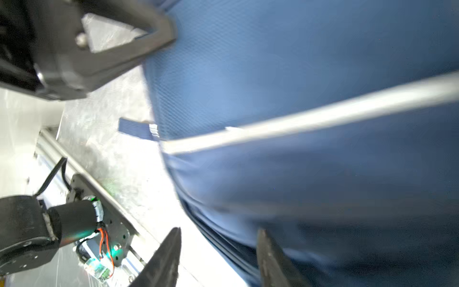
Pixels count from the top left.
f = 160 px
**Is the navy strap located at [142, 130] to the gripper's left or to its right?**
left

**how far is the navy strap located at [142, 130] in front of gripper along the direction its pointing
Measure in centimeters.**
19.6

